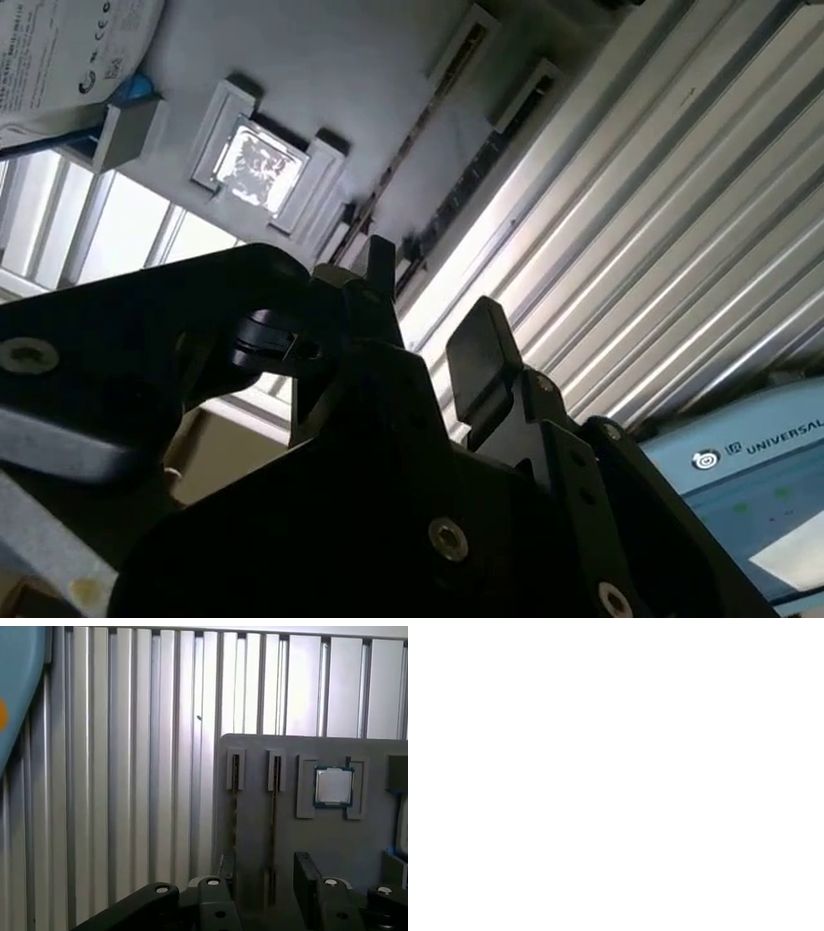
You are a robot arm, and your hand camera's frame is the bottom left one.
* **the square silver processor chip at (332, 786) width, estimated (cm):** 3.3
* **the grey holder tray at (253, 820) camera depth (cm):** 28.2
